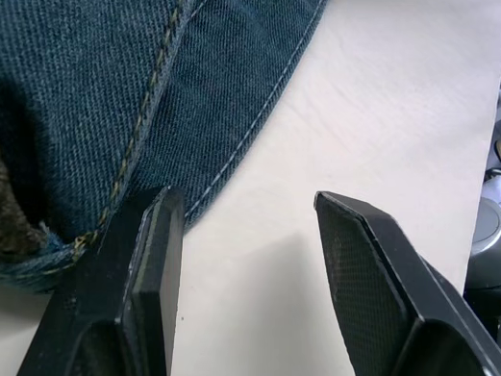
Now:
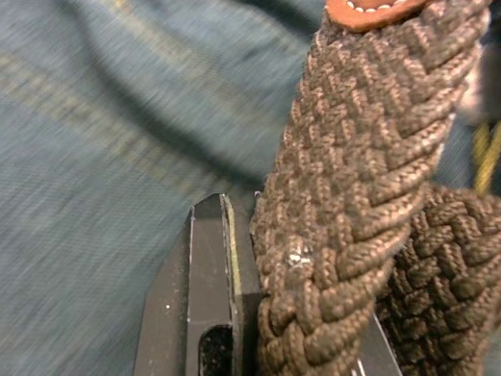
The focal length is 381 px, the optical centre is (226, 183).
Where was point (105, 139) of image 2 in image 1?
out of view
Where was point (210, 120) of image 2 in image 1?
out of view
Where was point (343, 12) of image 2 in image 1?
out of view
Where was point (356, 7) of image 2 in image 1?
out of view
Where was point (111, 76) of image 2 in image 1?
out of view
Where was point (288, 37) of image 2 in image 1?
out of view
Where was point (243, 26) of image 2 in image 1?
out of view
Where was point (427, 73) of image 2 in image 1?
out of view
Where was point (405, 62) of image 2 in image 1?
out of view
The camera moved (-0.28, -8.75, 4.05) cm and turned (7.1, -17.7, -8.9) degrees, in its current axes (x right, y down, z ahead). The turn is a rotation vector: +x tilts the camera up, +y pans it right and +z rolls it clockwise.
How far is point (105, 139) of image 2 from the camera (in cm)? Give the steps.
Match in image 1: out of view, so can't triangulate
Depth by eye ≈ 10.9 cm
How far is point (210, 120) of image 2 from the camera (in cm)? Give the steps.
Match in image 1: out of view, so can't triangulate
Depth by eye ≈ 11.2 cm
